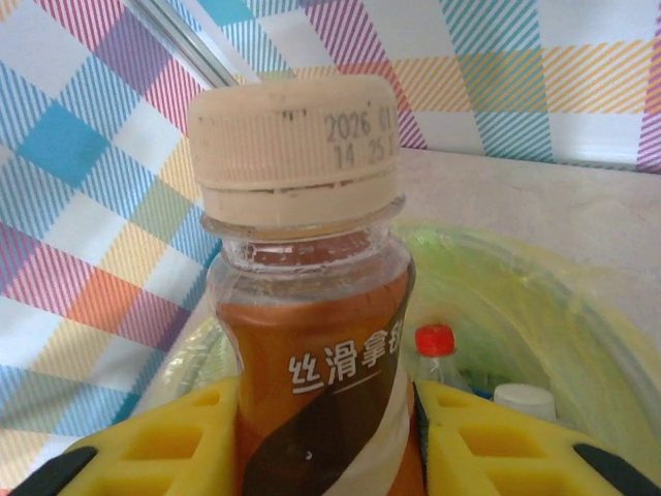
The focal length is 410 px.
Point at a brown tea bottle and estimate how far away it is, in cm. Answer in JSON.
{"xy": [311, 279], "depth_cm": 6.6}
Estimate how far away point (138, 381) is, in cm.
73.9
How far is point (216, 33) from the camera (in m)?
0.622
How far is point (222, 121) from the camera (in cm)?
6.1
